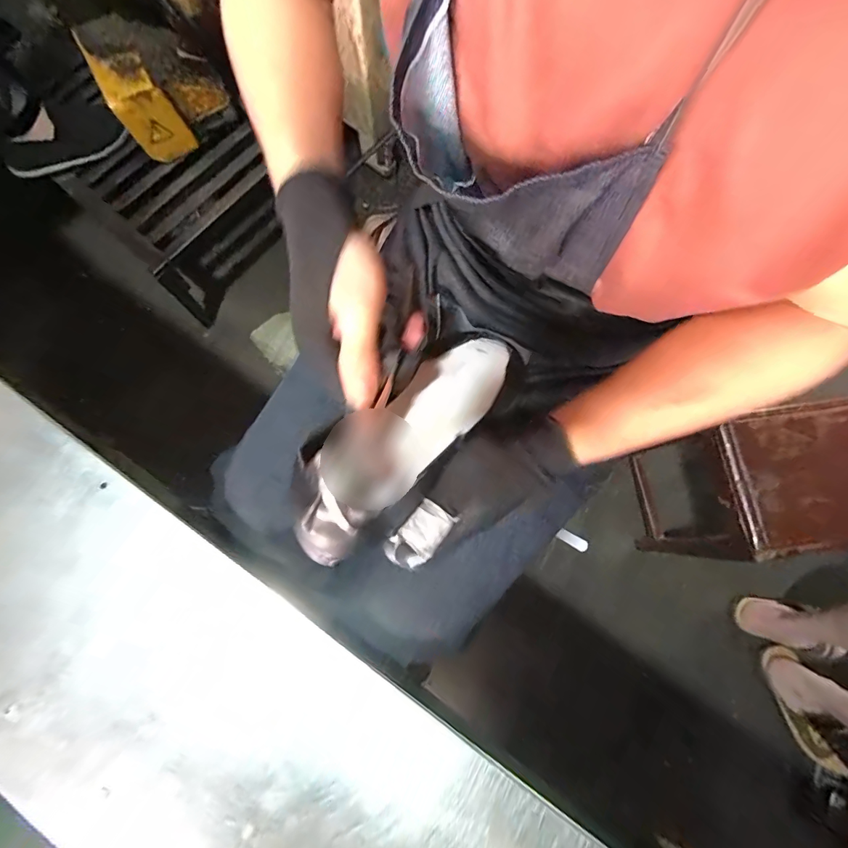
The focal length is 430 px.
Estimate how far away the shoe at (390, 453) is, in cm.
34.1
